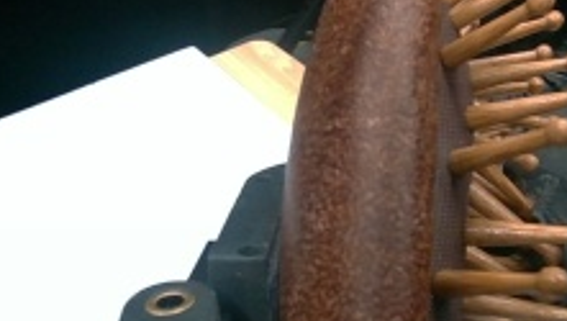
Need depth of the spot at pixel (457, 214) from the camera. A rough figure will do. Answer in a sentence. The spot at pixel (457, 214) sits 78 millimeters from the camera.
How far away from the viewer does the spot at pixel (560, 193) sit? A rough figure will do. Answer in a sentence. The spot at pixel (560, 193) has a depth from the camera of 88 millimeters.
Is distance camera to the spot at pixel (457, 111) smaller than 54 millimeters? No
